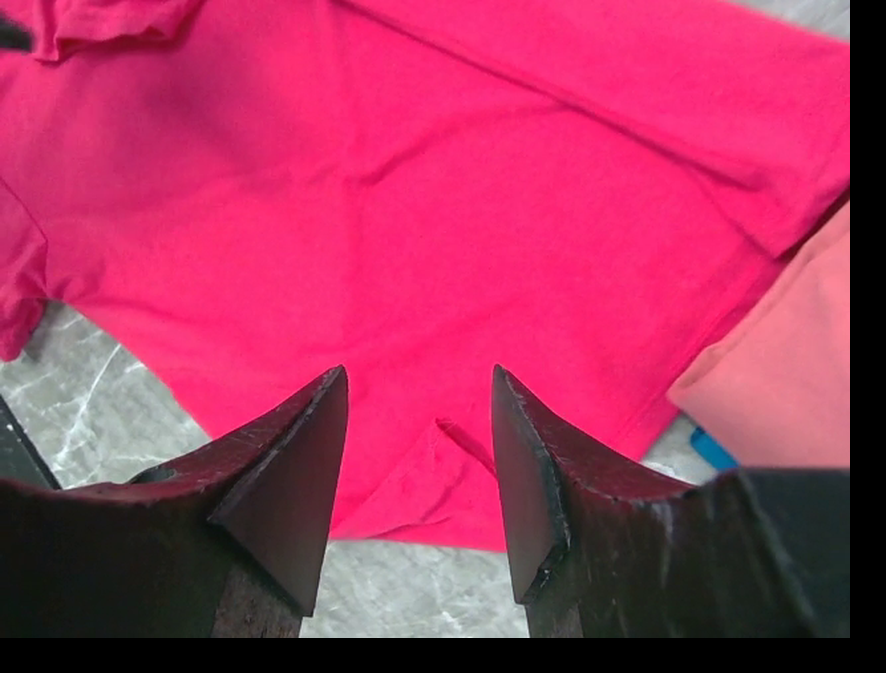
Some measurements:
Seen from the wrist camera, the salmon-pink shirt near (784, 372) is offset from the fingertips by 5.4 in to the right.
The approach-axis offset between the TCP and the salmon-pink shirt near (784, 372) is 1.1 in.
